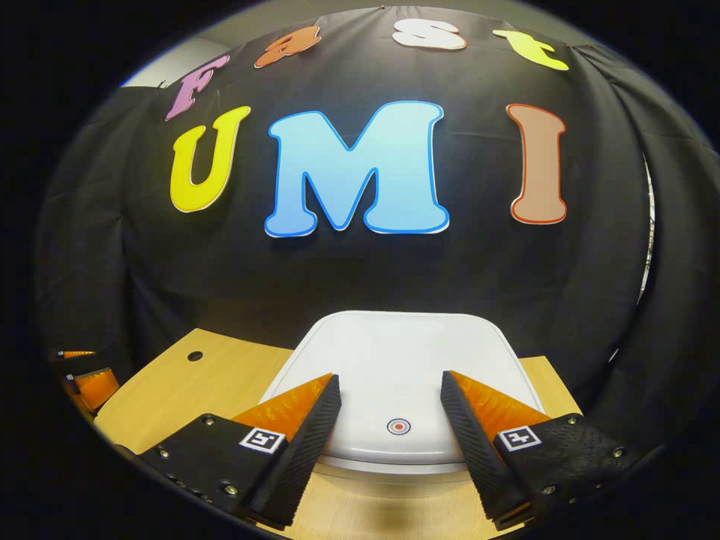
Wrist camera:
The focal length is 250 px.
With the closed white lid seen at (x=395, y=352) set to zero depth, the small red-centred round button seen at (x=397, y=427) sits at -0.092 meters.
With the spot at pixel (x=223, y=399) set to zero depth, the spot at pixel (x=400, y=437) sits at -0.315 meters.
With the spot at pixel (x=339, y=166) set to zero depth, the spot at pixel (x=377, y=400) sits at -0.250 meters.
